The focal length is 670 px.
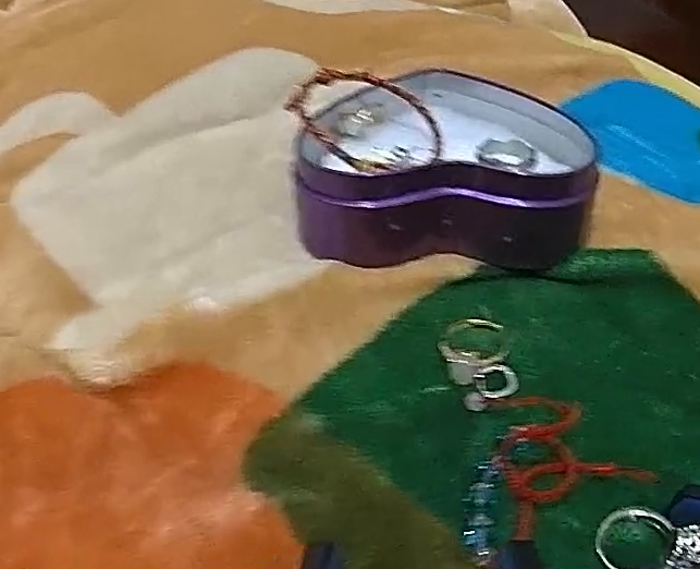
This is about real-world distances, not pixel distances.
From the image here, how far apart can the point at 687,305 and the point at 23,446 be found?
0.653ft

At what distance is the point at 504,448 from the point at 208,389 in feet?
0.266

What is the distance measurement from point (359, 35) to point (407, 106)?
0.107m

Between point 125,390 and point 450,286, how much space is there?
10.3 cm

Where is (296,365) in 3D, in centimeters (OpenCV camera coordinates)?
(-1.5, 2.2, 18.7)

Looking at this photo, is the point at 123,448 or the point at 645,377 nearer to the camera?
the point at 123,448

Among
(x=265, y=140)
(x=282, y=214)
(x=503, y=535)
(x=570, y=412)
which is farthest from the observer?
(x=265, y=140)

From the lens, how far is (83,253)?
0.225 m

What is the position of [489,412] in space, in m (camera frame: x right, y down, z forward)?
(0.037, 0.034, 0.173)

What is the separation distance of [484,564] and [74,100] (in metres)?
0.258

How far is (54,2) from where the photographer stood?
1.061 feet

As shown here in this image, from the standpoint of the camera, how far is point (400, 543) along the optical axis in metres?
0.143

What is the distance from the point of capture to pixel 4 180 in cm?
25.6

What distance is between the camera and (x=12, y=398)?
15.6 centimetres

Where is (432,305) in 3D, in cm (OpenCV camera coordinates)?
(2.5, 0.6, 20.4)

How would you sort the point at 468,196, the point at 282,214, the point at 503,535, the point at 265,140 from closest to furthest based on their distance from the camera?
the point at 503,535
the point at 468,196
the point at 282,214
the point at 265,140

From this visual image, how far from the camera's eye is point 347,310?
0.201 m

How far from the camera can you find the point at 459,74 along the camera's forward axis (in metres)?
0.263

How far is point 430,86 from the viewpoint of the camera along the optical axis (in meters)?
0.261

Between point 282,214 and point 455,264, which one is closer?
point 455,264

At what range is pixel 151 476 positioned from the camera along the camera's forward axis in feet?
0.467

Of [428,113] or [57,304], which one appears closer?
[57,304]

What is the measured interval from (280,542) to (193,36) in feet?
0.853
